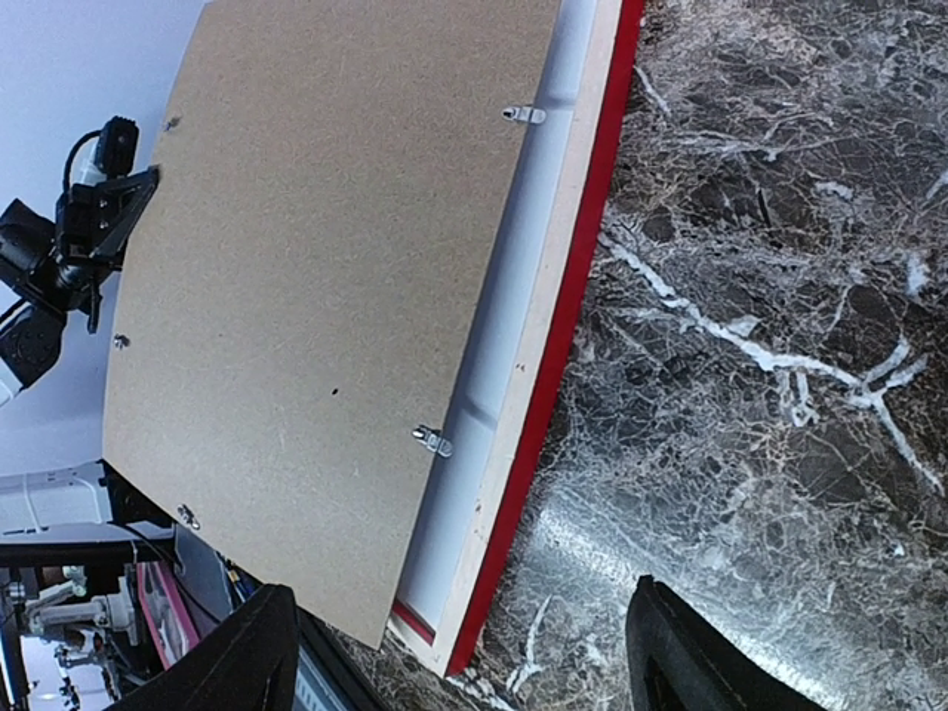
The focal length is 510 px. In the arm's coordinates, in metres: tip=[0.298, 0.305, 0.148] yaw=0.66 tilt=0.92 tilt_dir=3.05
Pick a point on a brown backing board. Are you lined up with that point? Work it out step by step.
Brown backing board: at (314, 237)
Going straight down, the gripper lands at: (690, 511)
Gap right in the image: about -0.172 m
Gap up in the image: about 0.141 m
Image right, in the arm's axes = (cos(yaw), sin(yaw)) = (cos(0.66), sin(0.66)) = (0.790, 0.613)
Image up, in the arm's axes = (-sin(yaw), cos(yaw)) = (-0.613, 0.790)
Move = gap right * image right + gap up * image up = -0.172 * (0.790, 0.613) + 0.141 * (-0.613, 0.790) = (-0.222, 0.006) m
New position = tip + move = (0.298, 0.305) + (-0.222, 0.006) = (0.076, 0.311) m
Distance to move = sqrt((-0.222)^2 + 0.006^2) = 0.222 m
Lined up (within 0.02 m)? 0.222 >= 0.02, so no
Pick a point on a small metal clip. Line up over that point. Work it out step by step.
Small metal clip: at (425, 436)
Going straight down, the gripper lands at: (690, 511)
Gap right in the image: about -0.120 m
Gap up in the image: about 0.033 m
Image right, in the arm's axes = (cos(yaw), sin(yaw)) = (cos(0.66), sin(0.66)) = (0.790, 0.613)
Image up, in the arm's axes = (-sin(yaw), cos(yaw)) = (-0.613, 0.790)
Move = gap right * image right + gap up * image up = -0.120 * (0.790, 0.613) + 0.033 * (-0.613, 0.790) = (-0.115, -0.047) m
New position = tip + move = (0.298, 0.305) + (-0.115, -0.047) = (0.183, 0.258) m
Distance to move = sqrt((-0.115)^2 + (-0.047)^2) = 0.124 m
Lined up to begin with (within 0.02 m)? 0.124 >= 0.02, so no
